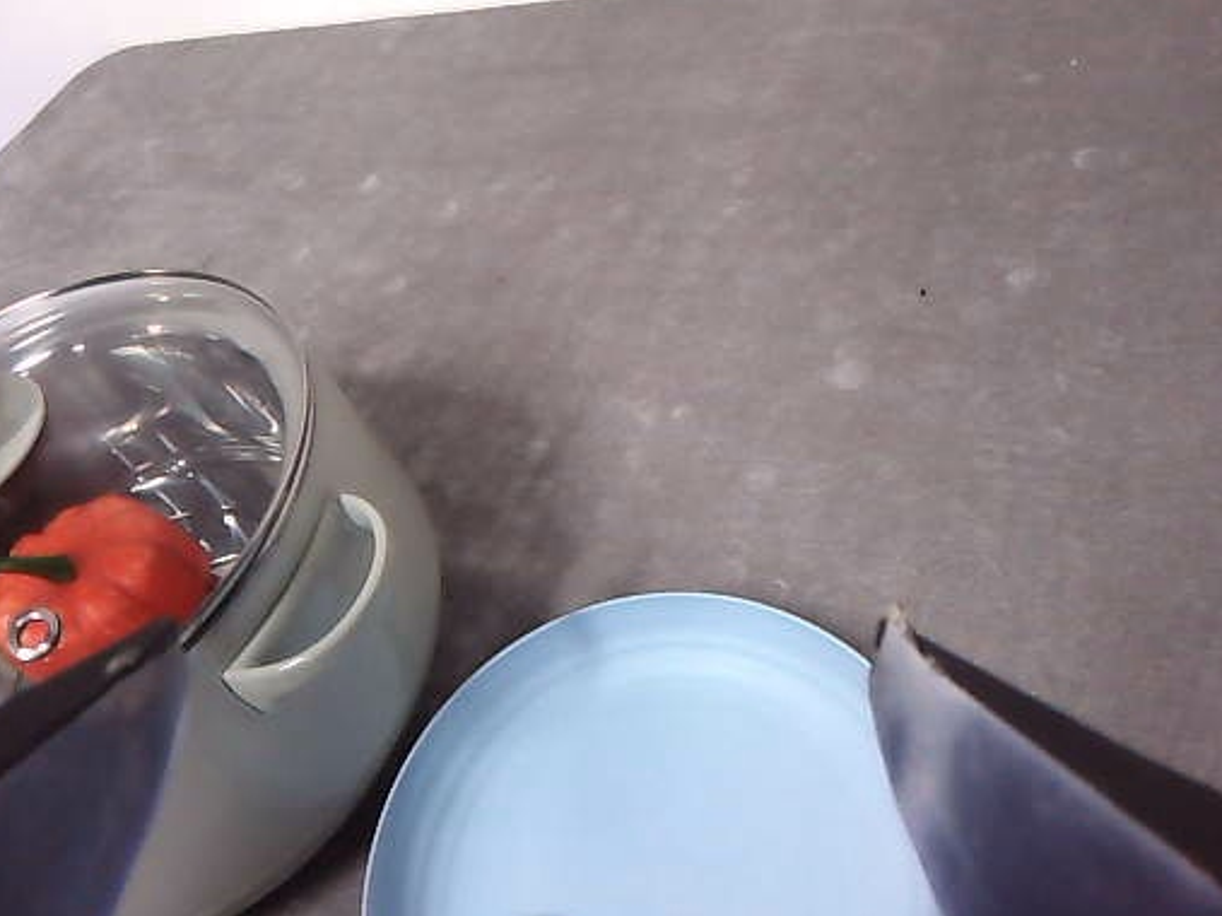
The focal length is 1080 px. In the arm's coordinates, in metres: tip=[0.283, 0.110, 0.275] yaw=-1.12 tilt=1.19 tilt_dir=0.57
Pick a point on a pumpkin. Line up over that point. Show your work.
Pumpkin: pixel (95, 579)
Where the gripper would land: below the picture
Gap right in the picture ≈ -0.207 m
Gap up in the picture ≈ 0.171 m
Picture right, in the arm's axes = (cos(yaw), sin(yaw)) = (cos(-1.12), sin(-1.12)) = (0.436, -0.900)
Picture up, in the arm's axes = (-sin(yaw), cos(yaw)) = (0.900, 0.436)
Move = gap right * picture right + gap up * picture up = -0.207 * (0.436, -0.900) + 0.171 * (0.900, 0.436) = (0.064, 0.261) m
Goal = tip + move = (0.283, 0.110) + (0.064, 0.261) = (0.347, 0.371) m
Length of the move = sqrt(0.064^2 + 0.261^2) = 0.269 m
Lined up to begin with (within 0.02 m)? 0.269 >= 0.02, so no
